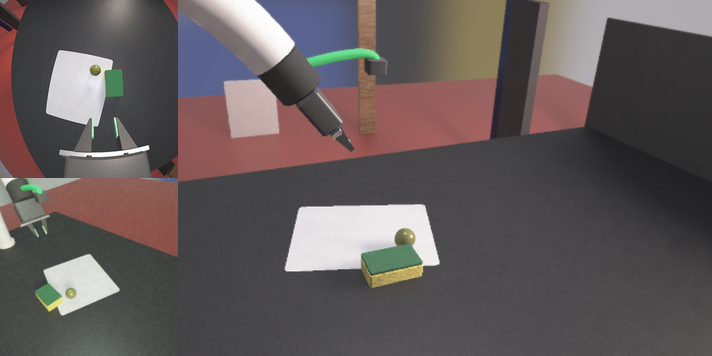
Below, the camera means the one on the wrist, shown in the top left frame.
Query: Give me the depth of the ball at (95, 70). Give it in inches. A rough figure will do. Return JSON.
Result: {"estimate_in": 11}
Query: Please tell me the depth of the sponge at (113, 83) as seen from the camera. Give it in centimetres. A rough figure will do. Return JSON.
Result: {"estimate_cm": 29}
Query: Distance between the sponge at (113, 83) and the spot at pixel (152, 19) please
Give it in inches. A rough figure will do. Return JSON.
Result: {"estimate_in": 18}
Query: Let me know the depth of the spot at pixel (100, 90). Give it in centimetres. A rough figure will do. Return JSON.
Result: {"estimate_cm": 32}
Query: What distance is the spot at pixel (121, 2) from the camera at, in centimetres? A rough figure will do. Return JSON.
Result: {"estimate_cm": 30}
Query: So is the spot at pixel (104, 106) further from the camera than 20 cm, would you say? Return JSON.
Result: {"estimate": true}
